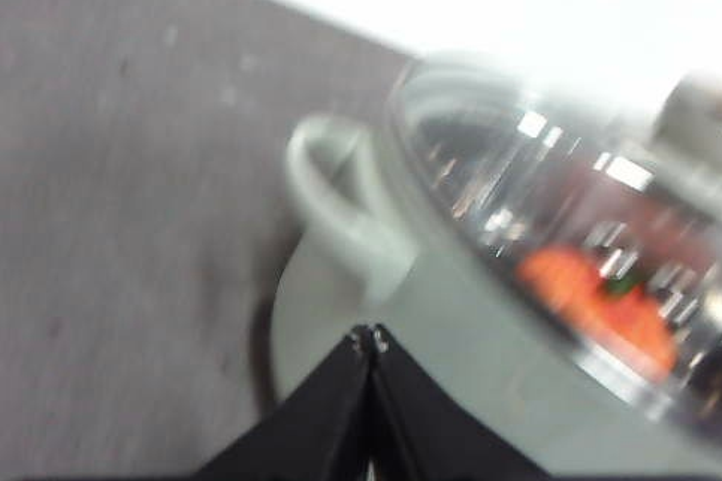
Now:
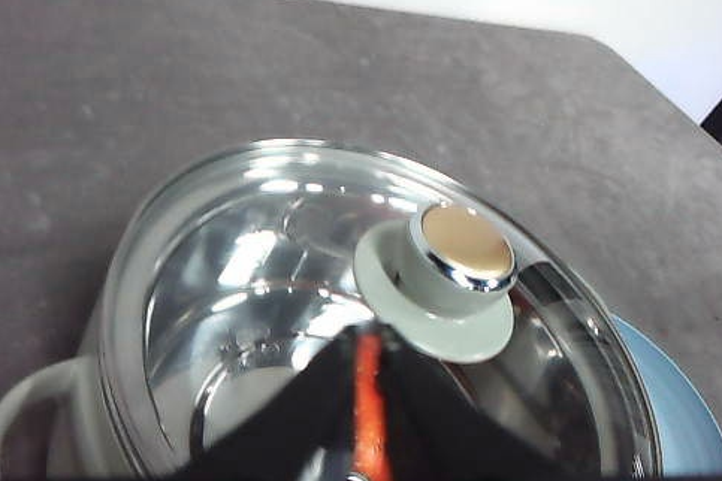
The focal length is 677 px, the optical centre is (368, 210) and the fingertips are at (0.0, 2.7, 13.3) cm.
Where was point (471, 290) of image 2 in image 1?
out of view
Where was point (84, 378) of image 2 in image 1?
[365, 148]
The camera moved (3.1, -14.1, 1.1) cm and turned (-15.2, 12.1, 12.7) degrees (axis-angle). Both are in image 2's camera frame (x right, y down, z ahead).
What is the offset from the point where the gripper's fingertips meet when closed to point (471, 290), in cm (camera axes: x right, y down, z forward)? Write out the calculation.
Same point in image 1: out of view, so can't triangulate
Depth ~ 24.1 cm
Right of the camera = (x - centre x) * depth / focal length = (471 - 368) * 24.1 / 677 = 3.7 cm
Down from the camera = (y - centre y) * depth / focal length = (290 - 210) * 24.1 / 677 = 2.8 cm
From the fingertips = (right, down, depth) - fingertips = (3.7, 2.8, 24.1) - (0.0, 2.7, 13.3) = (3.7, 0.1, 10.8) cm
If I closed now, would that point be between the fingertips? no
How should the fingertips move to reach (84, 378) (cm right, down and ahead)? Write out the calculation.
Same point in image 1: (365, 148)
Lens distortion: small
With the camera's turn undone = (365, 148) rotated by (15.2, -12.1, -12.7) degrees = (179, -26)
Shift in y = -26 - 378 = -404 px
Pixels from centre = -26 - 210 = -236 px
Depth = (focal length * move down - pixels from centre * move ahead) / shift = (677 * (-14.1) - (-236) * 1.1) / (-404) = (-9545.7 - (-259.6)) / (-404) = -9286.1 / (-404) = 23.0 cm
Right of the camera = (x - centre x) * depth / focal length = (84 - 368) * 23.0 / 677 = -9.6 cm
Down from the camera = (y - centre y) * depth / focal length = (378 - 210) * 23.0 / 677 = 5.7 cm
From the fingertips = (right, down, depth) - fingertips = (-9.6, 5.7, 23.0) - (0.0, 2.7, 13.3) = (-9.6, 3.0, 9.7) cm
If I closed now, would that point be between the fingertips? no
